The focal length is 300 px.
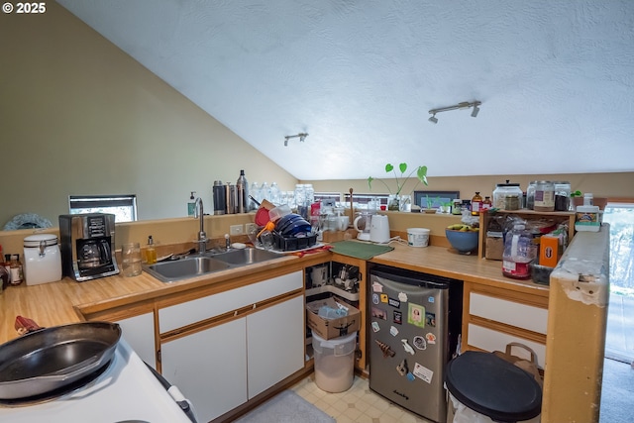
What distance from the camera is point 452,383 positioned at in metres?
1.14

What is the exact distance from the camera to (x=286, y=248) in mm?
2008

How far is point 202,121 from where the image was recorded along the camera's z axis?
4875 millimetres

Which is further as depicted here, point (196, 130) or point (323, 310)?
point (196, 130)

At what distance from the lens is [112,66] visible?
12.7 ft

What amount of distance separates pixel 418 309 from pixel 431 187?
4111 mm

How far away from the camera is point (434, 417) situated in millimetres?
1644

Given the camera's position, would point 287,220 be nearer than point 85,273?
No

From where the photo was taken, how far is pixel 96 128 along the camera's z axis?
381 centimetres

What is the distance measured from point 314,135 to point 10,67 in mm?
3623

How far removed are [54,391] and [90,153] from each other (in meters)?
4.01

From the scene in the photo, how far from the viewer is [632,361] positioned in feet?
7.24

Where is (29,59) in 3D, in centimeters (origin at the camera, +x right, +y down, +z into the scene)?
(-314, -165, 332)

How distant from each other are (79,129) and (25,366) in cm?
389

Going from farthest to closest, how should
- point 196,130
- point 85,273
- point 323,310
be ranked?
point 196,130
point 323,310
point 85,273

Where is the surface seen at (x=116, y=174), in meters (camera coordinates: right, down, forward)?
(-2.66, -0.49, 4.04)

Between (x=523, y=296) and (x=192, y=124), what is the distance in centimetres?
477

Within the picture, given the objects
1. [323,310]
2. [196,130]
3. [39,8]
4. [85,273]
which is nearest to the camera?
[85,273]

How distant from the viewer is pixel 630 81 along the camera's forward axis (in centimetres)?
252

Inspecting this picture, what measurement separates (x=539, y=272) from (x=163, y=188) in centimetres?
457

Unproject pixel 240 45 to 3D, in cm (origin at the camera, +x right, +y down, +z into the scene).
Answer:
(-82, -178, 327)

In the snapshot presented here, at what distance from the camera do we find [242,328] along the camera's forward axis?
1.64m
